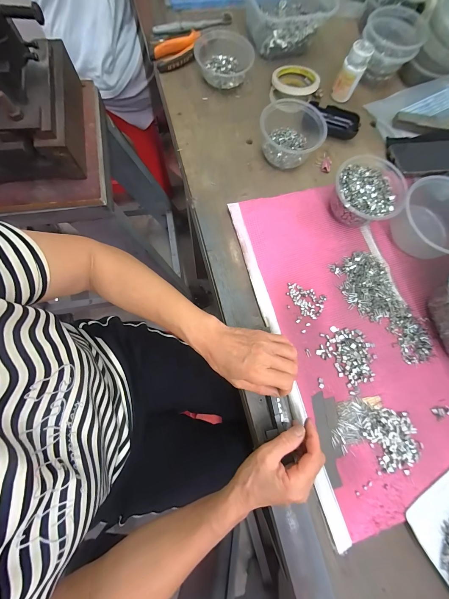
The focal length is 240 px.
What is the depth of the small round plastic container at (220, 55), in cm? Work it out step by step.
Opposite edges: (223, 27), (223, 90)
Real size ≈ 12.8 cm
Apparent size = 90 − 27 = 63 px
Distance = focal length × real size ÷ apparent size = 240 × 12.8 ÷ 63 = 48.8 cm
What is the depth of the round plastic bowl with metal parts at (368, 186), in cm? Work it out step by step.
Opposite edges: (332, 190), (407, 190)
Real size ≈ 12.9 cm
Apparent size = 407 − 332 = 75 px
Distance = focal length × real size ÷ apparent size = 240 × 12.9 ÷ 75 = 41.3 cm
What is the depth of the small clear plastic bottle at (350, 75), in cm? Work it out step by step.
Opposite edges: (367, 40), (336, 102)
Real size ≈ 13.6 cm
Apparent size = √((367 − 336)² + (102 − 40)²) = 69 px
Distance = focal length × real size ÷ apparent size = 240 × 13.6 ÷ 69 = 47.3 cm
